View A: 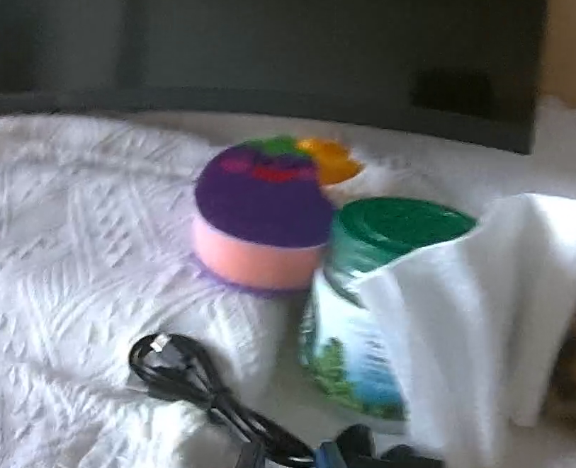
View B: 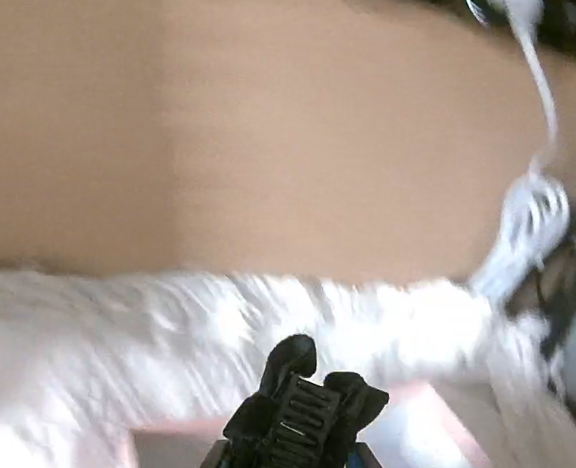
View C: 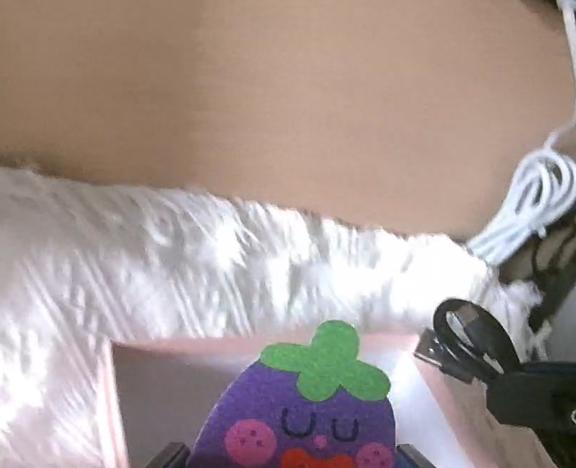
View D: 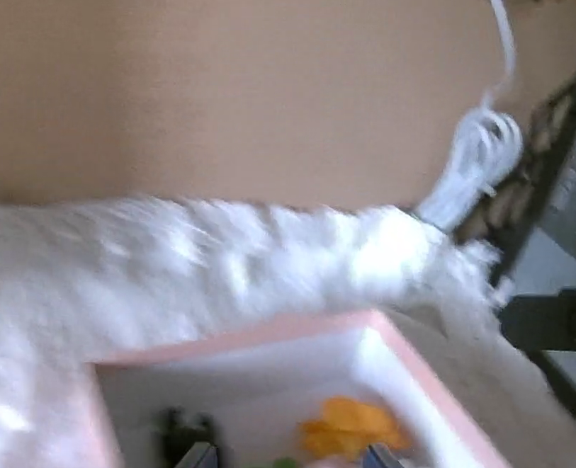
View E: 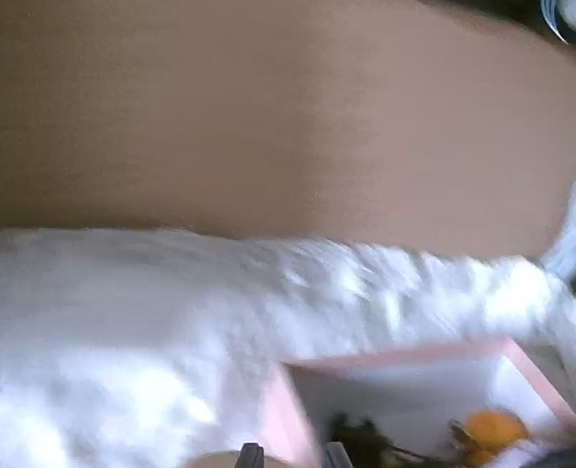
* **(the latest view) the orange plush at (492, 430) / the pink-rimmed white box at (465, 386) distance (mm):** 45
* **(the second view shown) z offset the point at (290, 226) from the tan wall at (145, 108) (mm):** 69
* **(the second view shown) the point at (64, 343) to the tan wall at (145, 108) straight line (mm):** 144
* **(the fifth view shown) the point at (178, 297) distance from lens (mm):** 345
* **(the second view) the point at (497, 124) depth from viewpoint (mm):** 385
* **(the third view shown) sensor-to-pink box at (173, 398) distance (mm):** 283
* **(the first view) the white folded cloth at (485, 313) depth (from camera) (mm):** 167
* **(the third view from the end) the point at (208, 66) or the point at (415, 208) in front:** point at (208, 66)
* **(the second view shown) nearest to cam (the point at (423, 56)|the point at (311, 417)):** point at (311, 417)
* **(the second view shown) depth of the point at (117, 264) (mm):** 331
